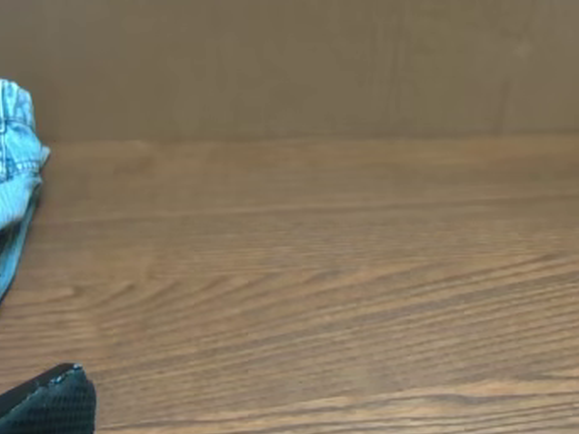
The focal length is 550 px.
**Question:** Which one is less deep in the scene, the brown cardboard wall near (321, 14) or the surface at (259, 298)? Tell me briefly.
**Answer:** The surface at (259, 298) is closest.

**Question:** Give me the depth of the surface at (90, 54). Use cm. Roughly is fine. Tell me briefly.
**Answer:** The camera is 55 centimeters from the surface at (90, 54).

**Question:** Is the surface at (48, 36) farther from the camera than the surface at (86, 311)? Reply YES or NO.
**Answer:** YES

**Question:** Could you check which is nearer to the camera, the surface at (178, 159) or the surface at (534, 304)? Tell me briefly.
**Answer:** The surface at (534, 304), it seems.

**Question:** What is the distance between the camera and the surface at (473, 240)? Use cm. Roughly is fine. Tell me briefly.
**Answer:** It's about 45 centimeters away.

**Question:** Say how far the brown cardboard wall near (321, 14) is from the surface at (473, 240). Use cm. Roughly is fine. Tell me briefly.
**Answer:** Just about 27 centimeters.

